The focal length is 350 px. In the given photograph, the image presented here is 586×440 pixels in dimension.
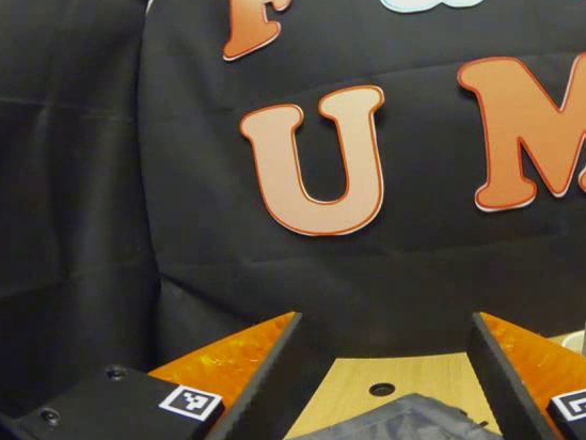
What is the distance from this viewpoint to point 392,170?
0.629 m

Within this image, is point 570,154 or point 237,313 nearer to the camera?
point 570,154

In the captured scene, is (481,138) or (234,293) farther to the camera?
(234,293)

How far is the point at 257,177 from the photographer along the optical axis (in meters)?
0.765

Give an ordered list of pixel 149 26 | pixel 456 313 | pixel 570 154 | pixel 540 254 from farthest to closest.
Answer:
1. pixel 149 26
2. pixel 456 313
3. pixel 540 254
4. pixel 570 154

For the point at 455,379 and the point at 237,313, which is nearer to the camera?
the point at 455,379

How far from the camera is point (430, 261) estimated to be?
651 millimetres

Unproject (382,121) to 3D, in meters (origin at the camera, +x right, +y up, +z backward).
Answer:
(0.169, 0.216, -0.613)

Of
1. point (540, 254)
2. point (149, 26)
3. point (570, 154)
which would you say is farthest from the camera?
point (149, 26)

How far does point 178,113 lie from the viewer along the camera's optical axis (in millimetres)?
788

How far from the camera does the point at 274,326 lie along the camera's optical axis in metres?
0.148

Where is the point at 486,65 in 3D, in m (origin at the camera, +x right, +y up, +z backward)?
(0.356, 0.332, -0.506)

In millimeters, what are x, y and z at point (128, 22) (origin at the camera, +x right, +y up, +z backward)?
(-524, 587, -744)

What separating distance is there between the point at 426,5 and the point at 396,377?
0.946 m

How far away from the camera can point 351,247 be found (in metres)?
0.712

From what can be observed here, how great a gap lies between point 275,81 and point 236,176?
0.260 meters

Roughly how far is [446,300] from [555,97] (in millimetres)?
536

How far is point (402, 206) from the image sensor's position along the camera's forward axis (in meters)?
0.640

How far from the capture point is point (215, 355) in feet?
0.392

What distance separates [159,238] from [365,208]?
54.5 cm

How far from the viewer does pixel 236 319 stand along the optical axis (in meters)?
0.902

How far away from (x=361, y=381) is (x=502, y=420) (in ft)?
2.421

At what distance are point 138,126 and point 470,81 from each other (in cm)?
81.3
